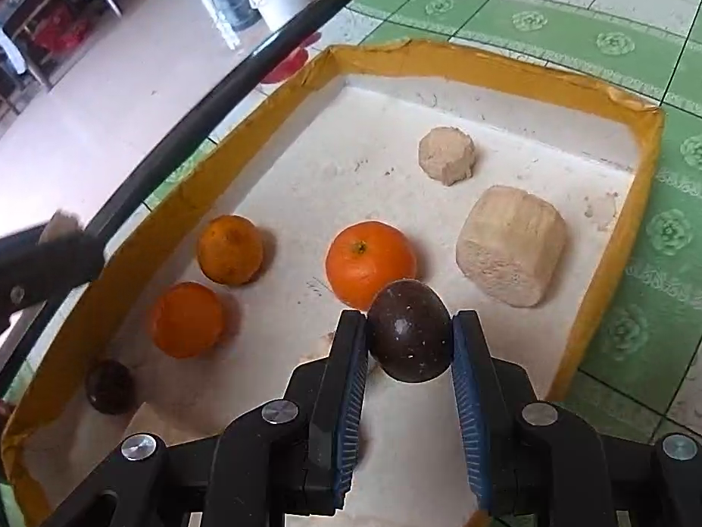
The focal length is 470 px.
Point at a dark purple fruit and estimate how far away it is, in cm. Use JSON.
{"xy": [411, 331], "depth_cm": 11.5}
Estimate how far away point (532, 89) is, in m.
0.19
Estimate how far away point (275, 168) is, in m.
0.25
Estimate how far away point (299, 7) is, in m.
1.76
